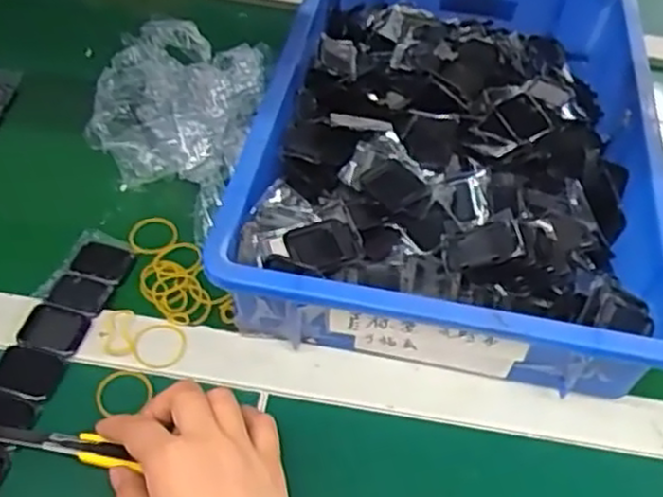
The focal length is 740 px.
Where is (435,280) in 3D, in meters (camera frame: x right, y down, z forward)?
(0.066, 0.020, 0.468)

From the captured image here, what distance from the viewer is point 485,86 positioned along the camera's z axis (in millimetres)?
595

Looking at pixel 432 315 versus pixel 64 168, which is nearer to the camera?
pixel 432 315

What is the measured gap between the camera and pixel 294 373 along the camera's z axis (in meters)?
0.466

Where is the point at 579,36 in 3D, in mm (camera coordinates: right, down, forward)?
(243, -208, 724)

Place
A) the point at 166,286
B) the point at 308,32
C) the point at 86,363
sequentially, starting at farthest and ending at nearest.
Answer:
the point at 308,32
the point at 166,286
the point at 86,363

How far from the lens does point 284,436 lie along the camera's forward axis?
1.507ft

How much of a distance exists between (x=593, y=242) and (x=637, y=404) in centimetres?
11.6

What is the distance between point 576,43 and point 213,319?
46.7 centimetres

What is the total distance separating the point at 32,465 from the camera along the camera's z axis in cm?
41.8

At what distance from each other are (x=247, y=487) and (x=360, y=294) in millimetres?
123

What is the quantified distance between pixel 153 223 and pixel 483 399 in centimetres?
27.1

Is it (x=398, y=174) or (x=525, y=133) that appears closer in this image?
(x=398, y=174)

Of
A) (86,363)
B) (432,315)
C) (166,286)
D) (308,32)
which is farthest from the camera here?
(308,32)

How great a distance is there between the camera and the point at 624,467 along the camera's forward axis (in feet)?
1.462

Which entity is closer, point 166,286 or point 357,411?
point 357,411

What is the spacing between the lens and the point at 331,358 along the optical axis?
48.1cm

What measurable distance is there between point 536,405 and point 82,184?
0.428 meters

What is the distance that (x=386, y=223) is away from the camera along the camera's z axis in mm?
479

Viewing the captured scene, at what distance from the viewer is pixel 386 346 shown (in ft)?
1.544

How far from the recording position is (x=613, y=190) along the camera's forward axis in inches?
21.03

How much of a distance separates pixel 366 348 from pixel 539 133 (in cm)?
22.2

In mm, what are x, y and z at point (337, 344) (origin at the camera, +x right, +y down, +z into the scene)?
(4, 62, 479)
